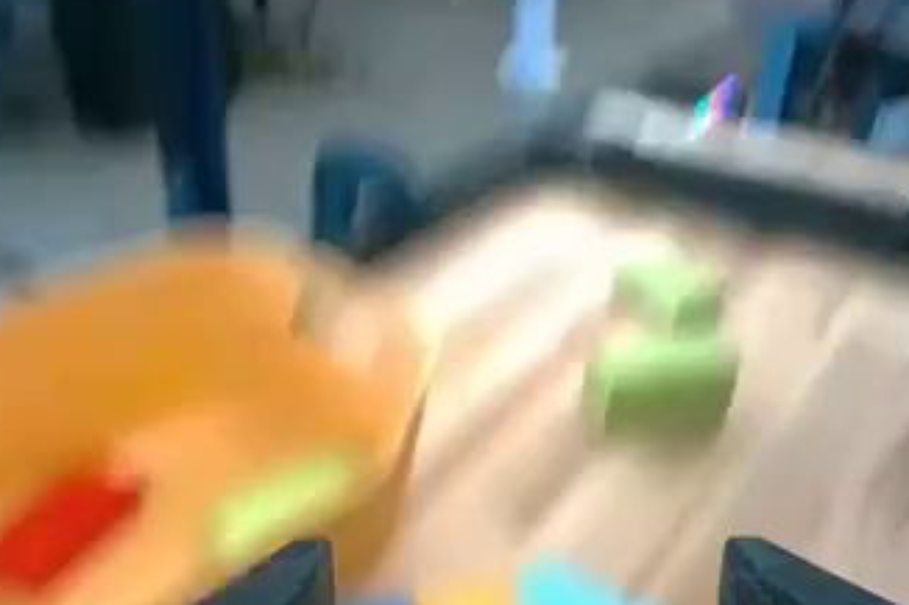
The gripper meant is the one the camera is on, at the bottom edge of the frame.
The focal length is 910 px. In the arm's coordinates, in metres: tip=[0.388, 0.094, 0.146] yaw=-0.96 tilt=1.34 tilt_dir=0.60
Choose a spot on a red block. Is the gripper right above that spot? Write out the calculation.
Red block: pixel (62, 525)
Going straight down, the gripper lands: below the image
Gap right in the image ≈ -0.147 m
Gap up in the image ≈ 0.168 m
Image right, in the arm's axes = (cos(yaw), sin(yaw)) = (cos(-0.96), sin(-0.96)) = (0.574, -0.819)
Image up, in the arm's axes = (-sin(yaw), cos(yaw)) = (0.819, 0.574)
Move = gap right × image right + gap up × image up = -0.147 × (0.574, -0.819) + 0.168 × (0.819, 0.574) = (0.053, 0.217) m
Target = tip + move = (0.388, 0.094) + (0.053, 0.217) = (0.441, 0.311) m
Distance to move = √(0.053² + 0.217²) = 0.223 m
Lined up (within 0.02 m)? 0.223 ≥ 0.02, so no
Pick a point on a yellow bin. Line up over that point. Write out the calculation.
Yellow bin: pixel (204, 363)
Going straight down, the gripper lands: below the image
Gap right in the image ≈ -0.113 m
Gap up in the image ≈ 0.251 m
Image right, in the arm's axes = (cos(yaw), sin(yaw)) = (cos(-0.96), sin(-0.96)) = (0.574, -0.819)
Image up, in the arm's axes = (-sin(yaw), cos(yaw)) = (0.819, 0.574)
Move = gap right × image right + gap up × image up = -0.113 × (0.574, -0.819) + 0.251 × (0.819, 0.574) = (0.141, 0.237) m
Target = tip + move = (0.388, 0.094) + (0.141, 0.237) = (0.529, 0.331) m
Distance to move = √(0.141² + 0.237²) = 0.276 m
Lined up already (within 0.02 m)? 0.276 ≥ 0.02, so no
